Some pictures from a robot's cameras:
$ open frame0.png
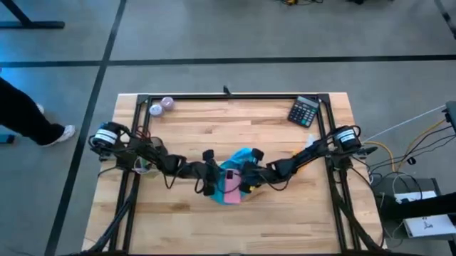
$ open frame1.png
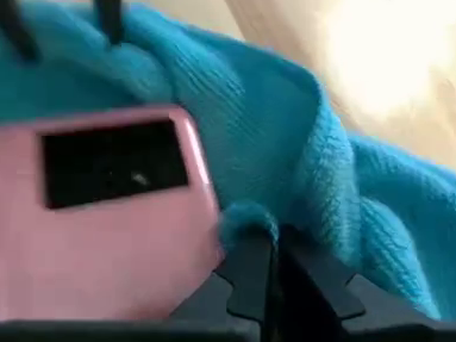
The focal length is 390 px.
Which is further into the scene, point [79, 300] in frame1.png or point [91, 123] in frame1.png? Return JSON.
{"estimate": "point [91, 123] in frame1.png"}

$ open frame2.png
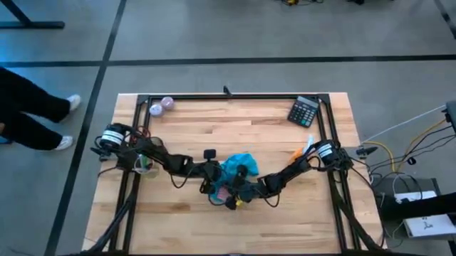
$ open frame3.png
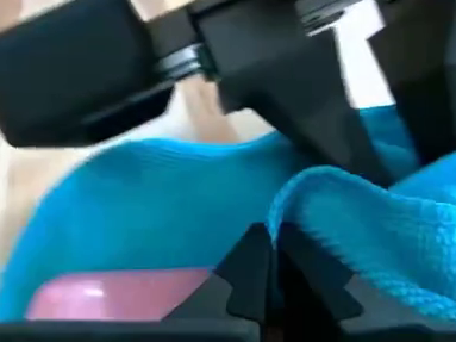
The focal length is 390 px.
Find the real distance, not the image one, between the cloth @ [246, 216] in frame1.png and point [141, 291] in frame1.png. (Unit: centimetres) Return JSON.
{"estimate_cm": 3.4}

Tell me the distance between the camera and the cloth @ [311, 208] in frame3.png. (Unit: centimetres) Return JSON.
{"estimate_cm": 10.2}

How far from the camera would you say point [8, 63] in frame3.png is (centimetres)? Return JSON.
{"estimate_cm": 8.6}

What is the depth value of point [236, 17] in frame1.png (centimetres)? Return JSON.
{"estimate_cm": 18.8}

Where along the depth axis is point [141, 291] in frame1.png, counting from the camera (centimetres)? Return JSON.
{"estimate_cm": 10.2}

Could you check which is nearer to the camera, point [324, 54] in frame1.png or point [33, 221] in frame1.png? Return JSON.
{"estimate": "point [33, 221] in frame1.png"}

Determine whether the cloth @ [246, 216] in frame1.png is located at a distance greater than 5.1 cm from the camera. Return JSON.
{"estimate": true}

